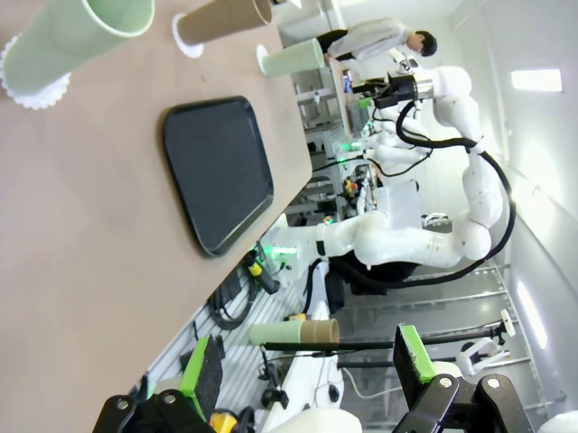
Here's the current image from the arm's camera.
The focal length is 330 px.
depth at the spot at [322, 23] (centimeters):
342.1
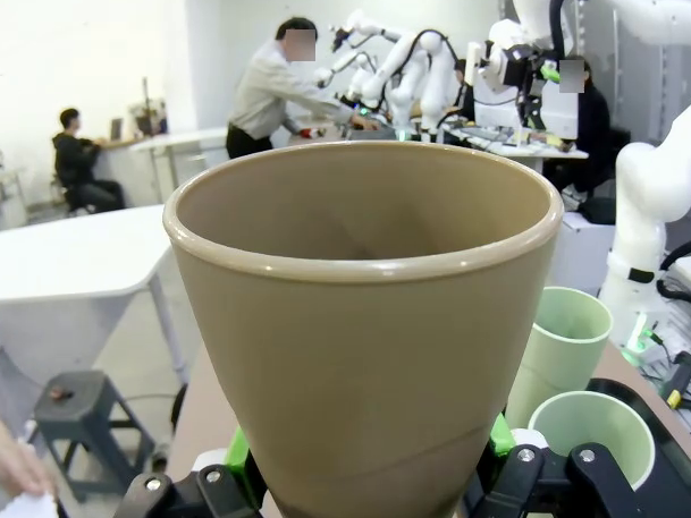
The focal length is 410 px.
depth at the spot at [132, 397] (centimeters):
156.2
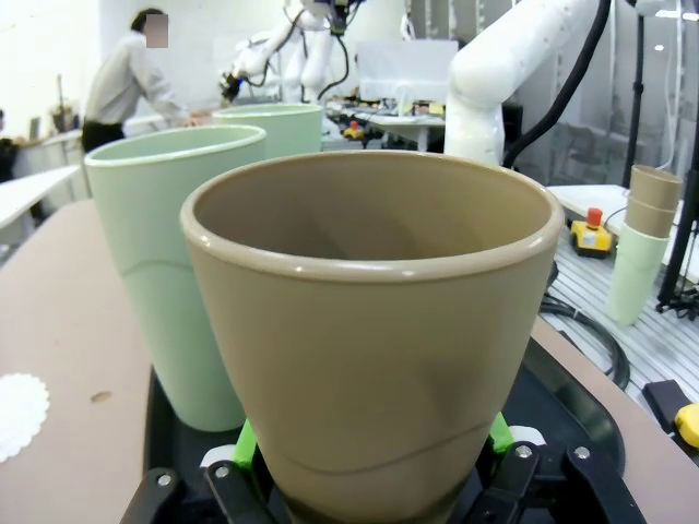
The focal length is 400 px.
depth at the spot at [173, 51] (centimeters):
384.0
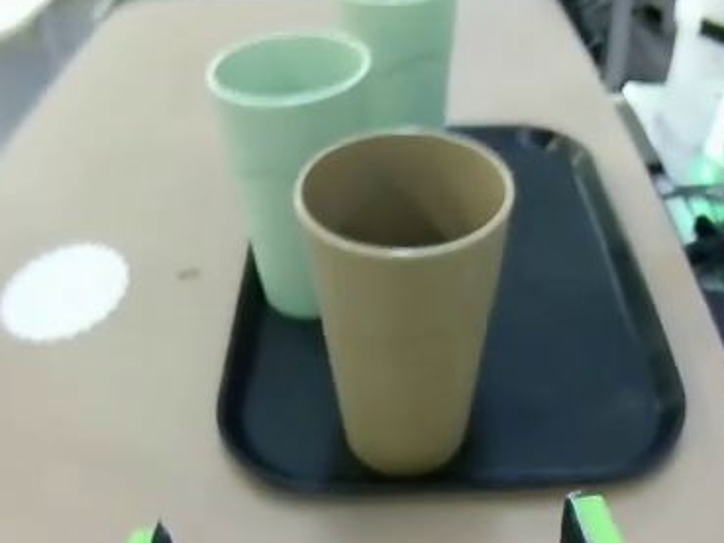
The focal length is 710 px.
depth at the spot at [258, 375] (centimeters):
42.1
